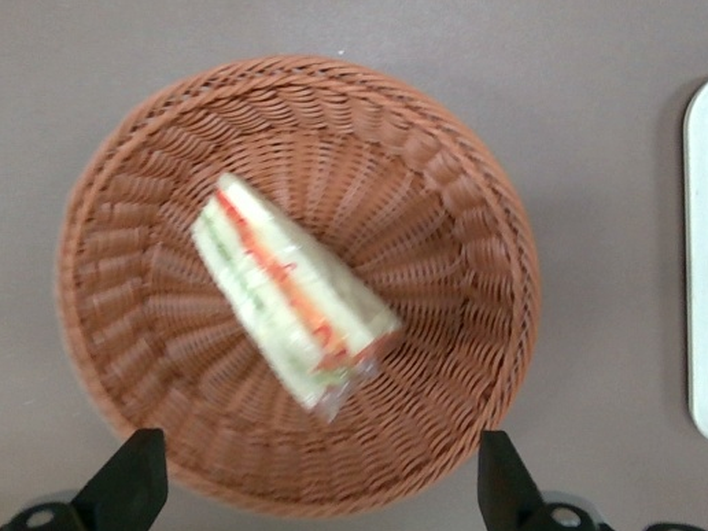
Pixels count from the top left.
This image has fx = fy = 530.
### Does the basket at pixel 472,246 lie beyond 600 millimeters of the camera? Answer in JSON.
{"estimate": false}

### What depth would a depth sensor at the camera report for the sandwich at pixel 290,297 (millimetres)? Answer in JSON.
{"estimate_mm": 272}

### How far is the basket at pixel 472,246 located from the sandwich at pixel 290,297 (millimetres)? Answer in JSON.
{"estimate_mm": 130}

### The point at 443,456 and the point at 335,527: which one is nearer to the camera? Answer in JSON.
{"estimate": "point at 443,456"}

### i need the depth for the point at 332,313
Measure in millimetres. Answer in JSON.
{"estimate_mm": 257}

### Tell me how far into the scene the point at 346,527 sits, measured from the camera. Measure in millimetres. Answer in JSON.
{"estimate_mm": 421}

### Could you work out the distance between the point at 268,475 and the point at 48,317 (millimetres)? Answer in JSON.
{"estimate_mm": 195}

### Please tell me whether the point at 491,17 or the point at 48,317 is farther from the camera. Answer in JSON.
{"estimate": "point at 48,317"}

